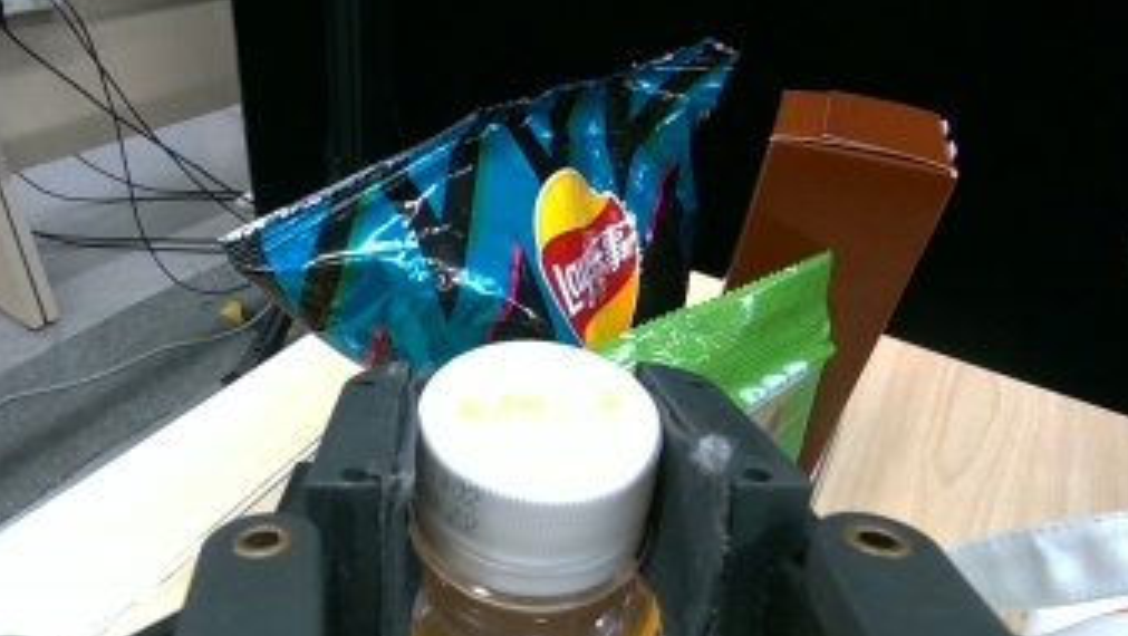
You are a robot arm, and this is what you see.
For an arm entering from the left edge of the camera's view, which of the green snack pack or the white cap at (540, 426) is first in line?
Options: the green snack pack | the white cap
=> the white cap
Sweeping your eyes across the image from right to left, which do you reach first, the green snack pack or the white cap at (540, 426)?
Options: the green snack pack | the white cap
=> the green snack pack
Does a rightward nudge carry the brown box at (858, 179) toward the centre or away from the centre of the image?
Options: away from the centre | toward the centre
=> away from the centre
